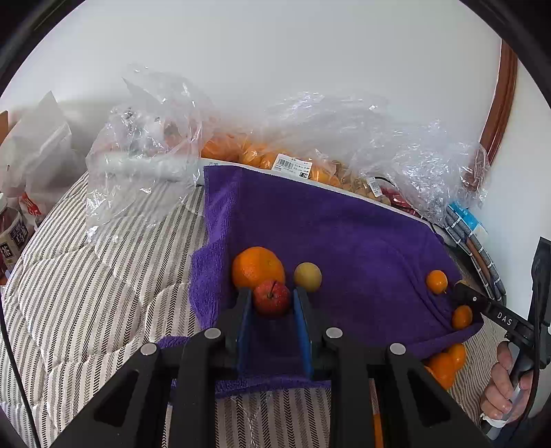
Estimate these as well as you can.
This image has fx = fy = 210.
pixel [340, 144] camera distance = 0.350 m
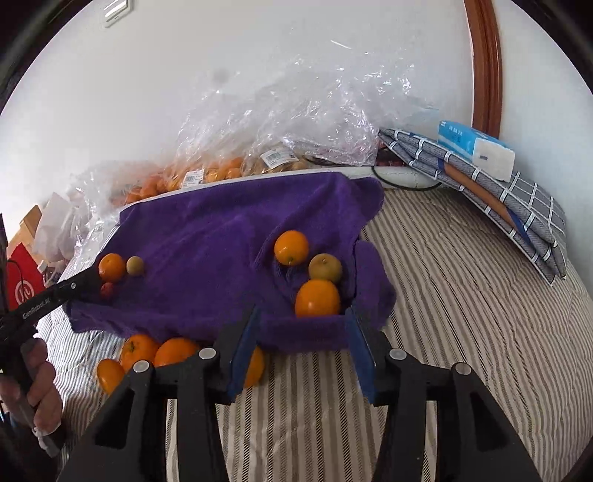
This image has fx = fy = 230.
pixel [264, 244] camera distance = 0.224 m
